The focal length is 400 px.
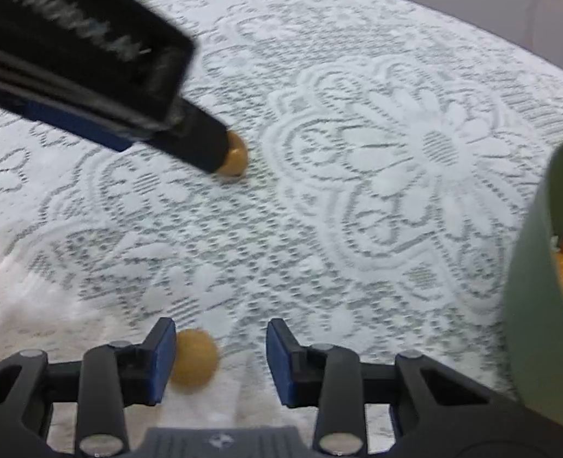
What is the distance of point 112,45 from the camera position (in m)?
0.06

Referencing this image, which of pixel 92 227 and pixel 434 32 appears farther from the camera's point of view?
pixel 434 32

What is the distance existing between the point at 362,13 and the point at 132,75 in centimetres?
42.8

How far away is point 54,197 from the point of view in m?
0.23

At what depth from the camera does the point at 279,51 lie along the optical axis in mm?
345

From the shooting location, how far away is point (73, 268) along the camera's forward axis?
0.20m

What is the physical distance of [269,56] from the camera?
13.33 inches

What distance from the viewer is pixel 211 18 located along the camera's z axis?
1.233ft

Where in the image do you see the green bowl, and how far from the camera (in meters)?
(537,300), 0.150 meters

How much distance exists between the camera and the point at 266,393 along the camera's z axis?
181 millimetres

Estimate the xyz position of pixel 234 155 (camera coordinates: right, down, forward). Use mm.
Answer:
(-27, -43, 237)

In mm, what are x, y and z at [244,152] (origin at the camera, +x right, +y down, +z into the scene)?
(-22, -46, 244)

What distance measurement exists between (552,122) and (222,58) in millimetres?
333

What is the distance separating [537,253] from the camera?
0.15 m

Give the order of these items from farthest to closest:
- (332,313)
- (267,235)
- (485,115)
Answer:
(485,115)
(267,235)
(332,313)

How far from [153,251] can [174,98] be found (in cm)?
15.4

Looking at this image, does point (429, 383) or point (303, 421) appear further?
point (303, 421)

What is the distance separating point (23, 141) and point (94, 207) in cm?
9.9
